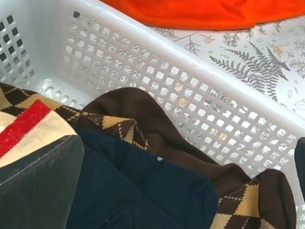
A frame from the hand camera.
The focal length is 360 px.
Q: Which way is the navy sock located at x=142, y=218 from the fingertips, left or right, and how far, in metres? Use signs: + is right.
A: -0.038
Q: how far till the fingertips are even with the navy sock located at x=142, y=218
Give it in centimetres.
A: 3.7
